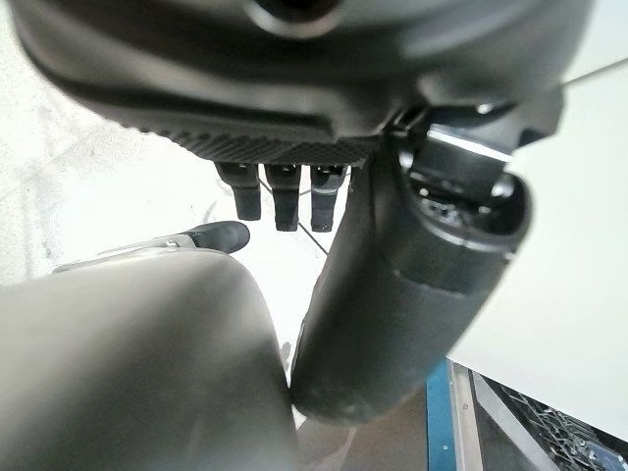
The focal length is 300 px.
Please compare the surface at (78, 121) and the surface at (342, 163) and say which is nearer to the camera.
The surface at (342, 163) is closest.
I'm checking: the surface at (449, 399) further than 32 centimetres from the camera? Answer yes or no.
yes
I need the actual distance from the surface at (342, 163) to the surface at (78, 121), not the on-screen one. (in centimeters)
Around 69.2 centimetres, point to point.
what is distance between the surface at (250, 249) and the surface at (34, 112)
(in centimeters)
Estimated: 45.8 centimetres.
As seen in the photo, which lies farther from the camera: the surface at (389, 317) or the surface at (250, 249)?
The surface at (250, 249) is deeper.
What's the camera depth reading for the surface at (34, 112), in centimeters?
Around 53.5 centimetres.
